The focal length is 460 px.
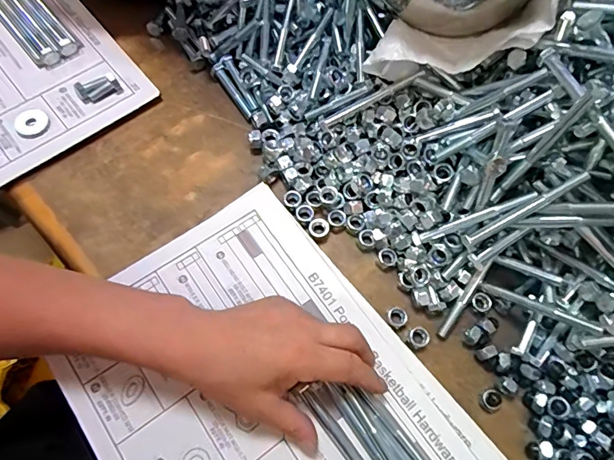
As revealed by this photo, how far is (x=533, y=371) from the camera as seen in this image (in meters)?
0.371

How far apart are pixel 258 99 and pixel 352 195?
5.78 inches

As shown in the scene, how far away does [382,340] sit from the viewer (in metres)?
0.382

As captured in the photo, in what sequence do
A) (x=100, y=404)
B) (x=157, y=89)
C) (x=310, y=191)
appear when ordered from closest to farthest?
1. (x=100, y=404)
2. (x=310, y=191)
3. (x=157, y=89)

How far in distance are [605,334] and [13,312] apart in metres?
0.417

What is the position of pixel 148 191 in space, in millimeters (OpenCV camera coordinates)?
(-150, -36, 438)

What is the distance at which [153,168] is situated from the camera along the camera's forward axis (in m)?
0.447

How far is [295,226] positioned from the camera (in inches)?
16.45

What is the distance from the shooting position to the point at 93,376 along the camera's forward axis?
1.176ft

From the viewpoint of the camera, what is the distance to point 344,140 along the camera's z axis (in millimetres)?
431

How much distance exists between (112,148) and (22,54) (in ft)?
0.511

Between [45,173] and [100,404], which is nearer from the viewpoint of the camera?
[100,404]

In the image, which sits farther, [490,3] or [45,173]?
[45,173]

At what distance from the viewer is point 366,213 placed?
422mm

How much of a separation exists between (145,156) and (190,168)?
0.046 m

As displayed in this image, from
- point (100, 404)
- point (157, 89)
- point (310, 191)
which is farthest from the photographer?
point (157, 89)

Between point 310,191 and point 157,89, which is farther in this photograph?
point 157,89

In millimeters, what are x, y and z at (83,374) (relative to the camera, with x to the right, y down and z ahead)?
(-172, 112, 358)

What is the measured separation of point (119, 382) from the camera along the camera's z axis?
359 millimetres

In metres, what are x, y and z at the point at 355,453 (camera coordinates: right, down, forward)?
(0.037, 0.167, 0.340)

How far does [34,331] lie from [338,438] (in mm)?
224

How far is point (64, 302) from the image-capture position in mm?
304

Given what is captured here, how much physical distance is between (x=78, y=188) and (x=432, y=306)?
340 mm
